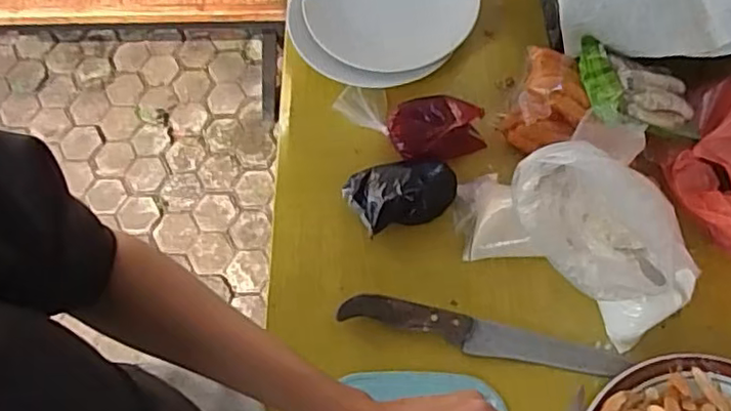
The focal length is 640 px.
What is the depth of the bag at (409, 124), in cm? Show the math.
Opposite edges: (333, 106), (483, 117)
True size across the line of sight ≈ 16.0 cm
Apparent size = √((483 - 333)² + (117 - 106)²) = 150 px
Distance from the camera = focal length · true size / apparent size = 640 · 16.0 / 150 = 68.3 cm
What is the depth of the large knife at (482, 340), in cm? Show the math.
Opposite edges: (341, 304), (620, 371)
True size across the line of sight ≈ 27.2 cm
Apparent size = √((620 - 341)² + (371 - 304)²) = 287 px
Distance from the camera = focal length · true size / apparent size = 640 · 27.2 / 287 = 60.7 cm
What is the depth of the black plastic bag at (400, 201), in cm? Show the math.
Opposite edges: (345, 200), (456, 176)
True size across the line of sight ≈ 11.5 cm
Apparent size = √((456 - 345)² + (200 - 176)²) = 114 px
Distance from the camera = focal length · true size / apparent size = 640 · 11.5 / 114 = 64.6 cm
